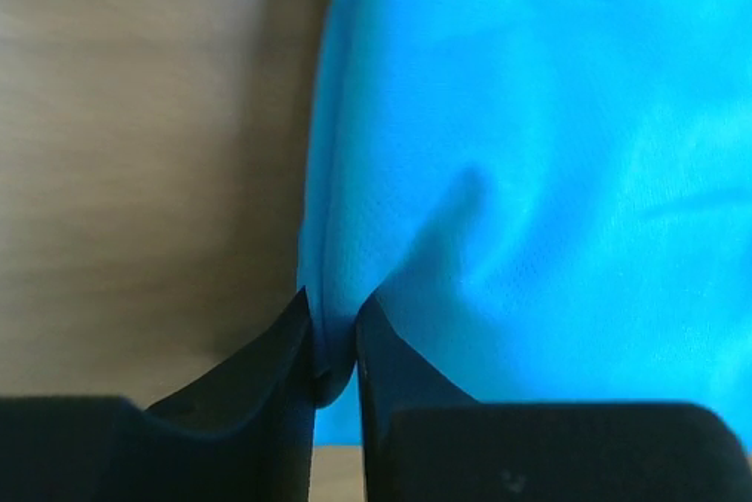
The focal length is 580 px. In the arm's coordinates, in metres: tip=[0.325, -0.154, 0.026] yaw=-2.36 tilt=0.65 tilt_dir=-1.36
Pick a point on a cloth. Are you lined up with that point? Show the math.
Cloth: pixel (568, 171)
Where the gripper would land if it went straight down: (335, 300)
Error right in the image: about 0.080 m
Error up in the image: about 0.024 m
Image right, in the arm's axes = (cos(yaw), sin(yaw)) = (cos(-2.36), sin(-2.36)) = (-0.710, -0.704)
Image up, in the arm's axes = (-sin(yaw), cos(yaw)) = (0.704, -0.710)
Move = error right * image right + error up * image up = 0.080 * (-0.710, -0.704) + 0.024 * (0.704, -0.710) = (-0.040, -0.073) m
New position = tip + move = (0.325, -0.154) + (-0.040, -0.073) = (0.285, -0.227) m
Length of the move = sqrt((-0.040)^2 + (-0.073)^2) = 0.083 m
Lined up (within 0.02 m)? 0.083 >= 0.02, so no
